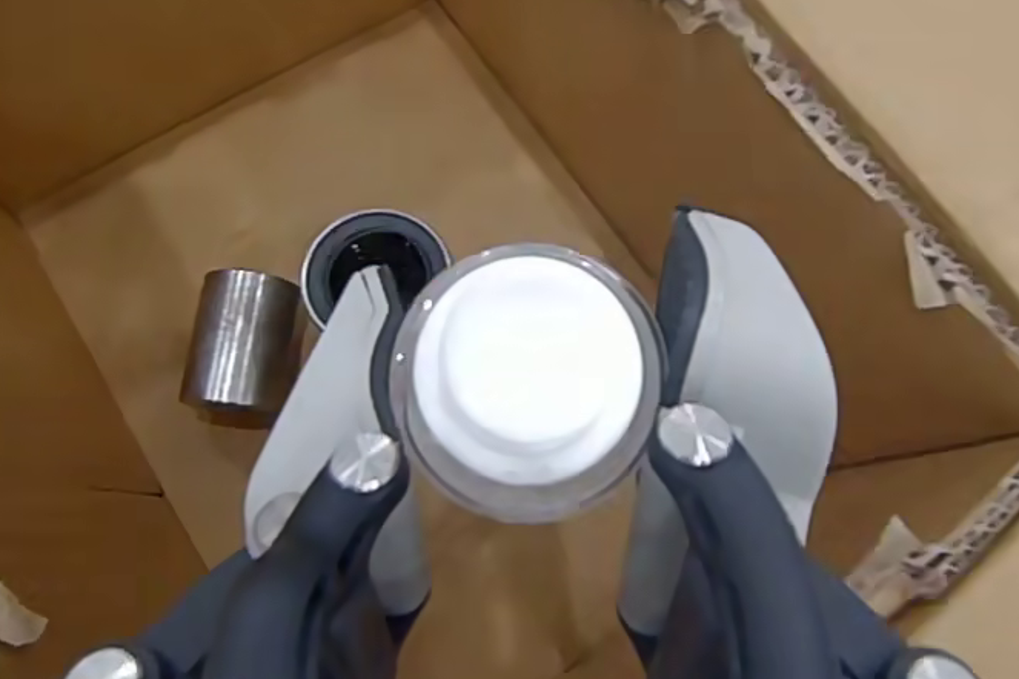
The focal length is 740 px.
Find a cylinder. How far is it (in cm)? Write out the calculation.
Position in the image: (242, 369)
Edge pixels: (231, 415), (261, 272)
Size in the image = sqrt((261 - 231)**2 + (415 - 272)**2) = 146 px
Actual size ~ 5.3 cm
Distance from the camera = focal length * actual size / size in the image = 740 * 5.3 / 146 = 26.9 cm
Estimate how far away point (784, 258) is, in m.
0.233
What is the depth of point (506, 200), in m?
0.336
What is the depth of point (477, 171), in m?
0.340
